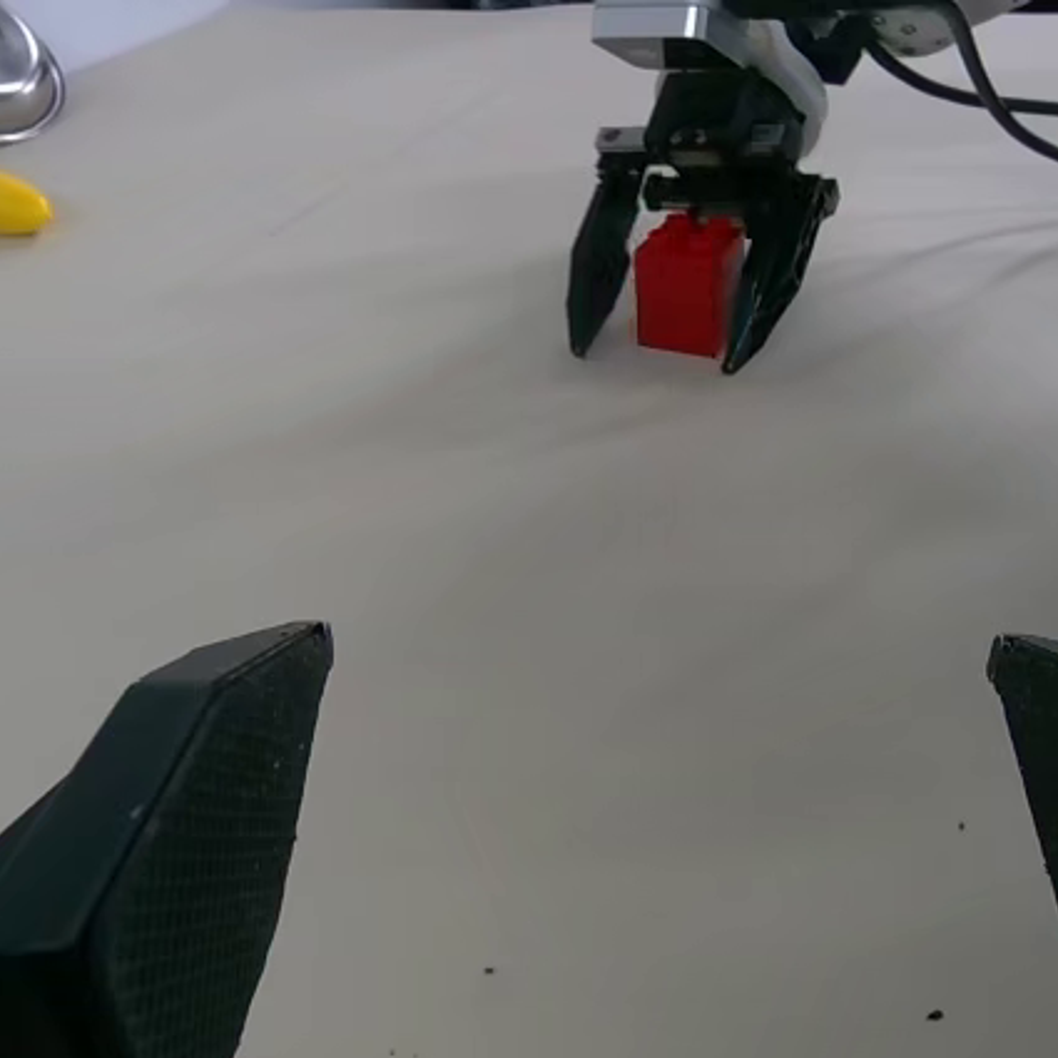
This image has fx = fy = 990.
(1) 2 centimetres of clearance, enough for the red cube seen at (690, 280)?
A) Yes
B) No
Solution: B) No
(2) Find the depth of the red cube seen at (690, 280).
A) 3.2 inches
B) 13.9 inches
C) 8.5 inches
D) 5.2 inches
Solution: B) 13.9 inches
